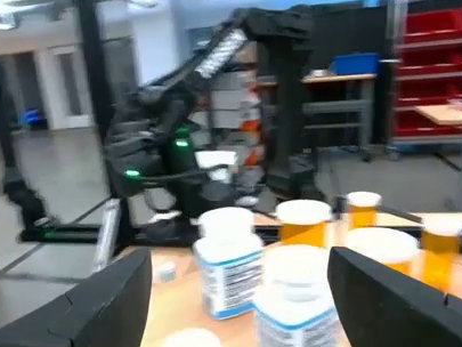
Q: Pushing the white bottle at (x=228, y=248) in a straight line until it touches the white cap at (x=301, y=211): which way does the white bottle at (x=228, y=248) travel in the camera's view, left or right?
A: right
Q: The gripper is over the white bottle at (x=228, y=248) and must go to the white cap at (x=301, y=211). Which way across the image should it move, right or left?
A: right
